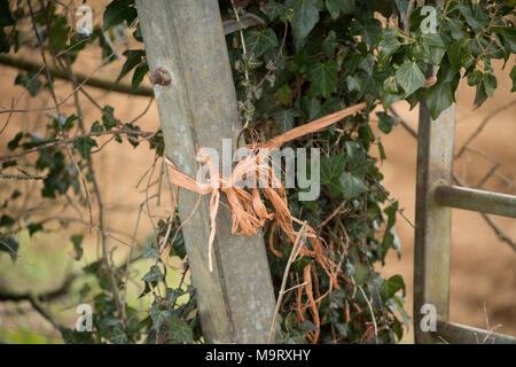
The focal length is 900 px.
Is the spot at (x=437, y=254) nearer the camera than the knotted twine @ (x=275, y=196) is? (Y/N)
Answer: N
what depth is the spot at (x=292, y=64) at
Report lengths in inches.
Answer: Approx. 45.4 inches
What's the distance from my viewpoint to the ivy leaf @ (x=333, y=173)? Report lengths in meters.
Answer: Approx. 1.172 meters
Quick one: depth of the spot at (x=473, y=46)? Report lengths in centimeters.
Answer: Approx. 103.8 centimeters
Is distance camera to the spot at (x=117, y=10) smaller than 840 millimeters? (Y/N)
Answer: N
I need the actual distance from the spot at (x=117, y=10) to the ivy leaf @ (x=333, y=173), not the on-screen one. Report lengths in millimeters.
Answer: Approx. 347 millimeters
